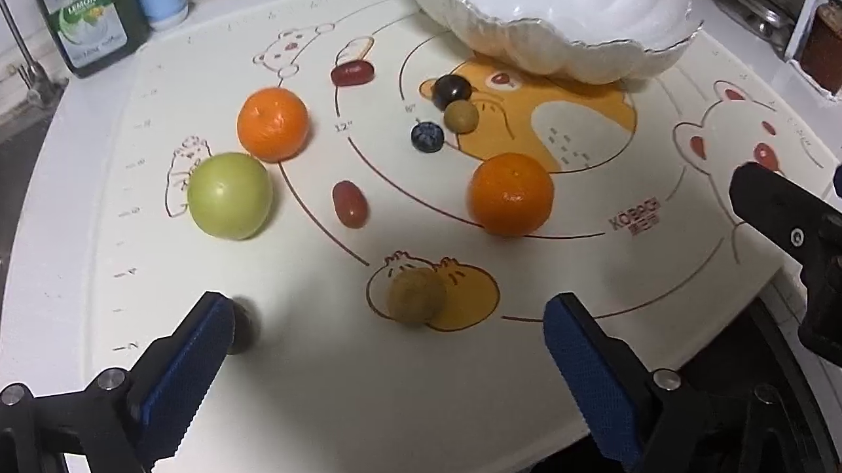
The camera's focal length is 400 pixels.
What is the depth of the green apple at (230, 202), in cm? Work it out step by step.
True span: about 4.6 cm
Edge pixels: (230, 152), (230, 239)
Span in pixels = 239 - 152 = 87 px
Distance = focal length * true span / span in pixels = 400 * 4.6 / 87 = 21.1 cm
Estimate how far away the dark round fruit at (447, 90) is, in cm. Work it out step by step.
True span: about 2.8 cm
Edge pixels: (432, 97), (468, 81)
Span in pixels = sqrt((468 - 432)^2 + (97 - 81)^2) = 39 px
Distance = focal length * true span / span in pixels = 400 * 2.8 / 39 = 28.7 cm
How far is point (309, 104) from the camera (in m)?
0.30
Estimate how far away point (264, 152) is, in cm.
24.4
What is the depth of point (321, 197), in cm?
24.2
